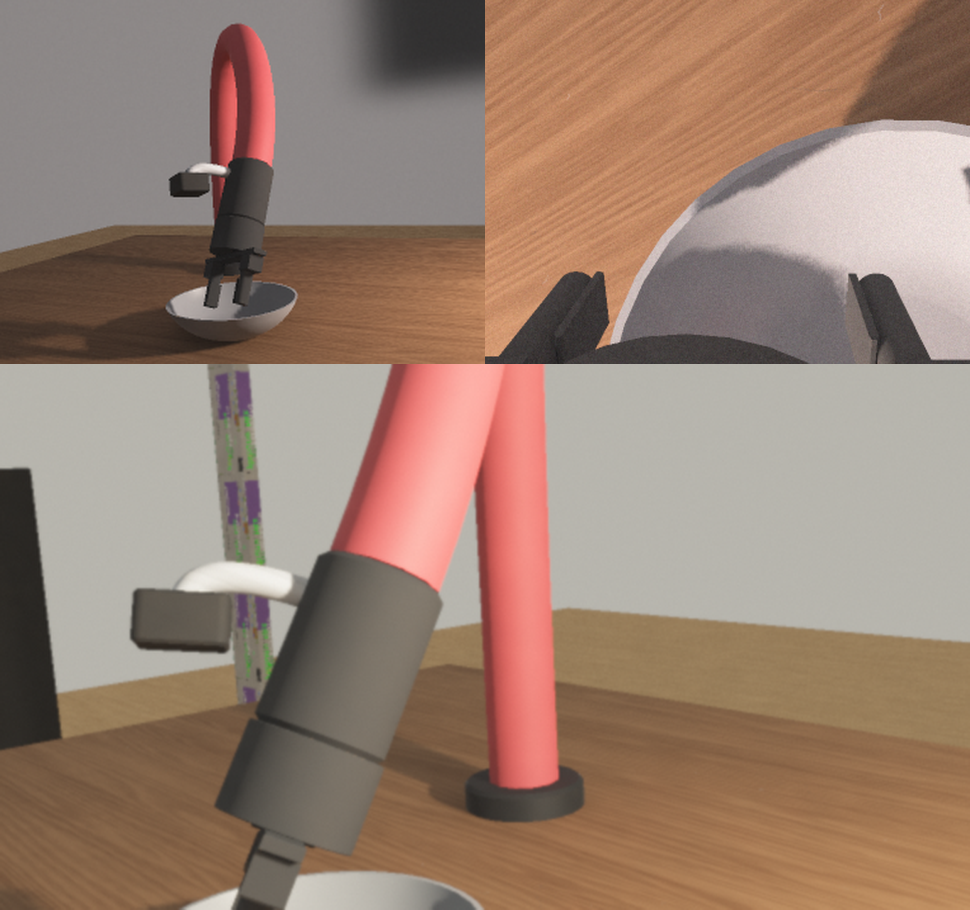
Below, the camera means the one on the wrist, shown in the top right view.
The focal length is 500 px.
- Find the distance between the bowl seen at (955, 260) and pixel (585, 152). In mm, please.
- 147 mm
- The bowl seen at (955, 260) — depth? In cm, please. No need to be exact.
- 15 cm
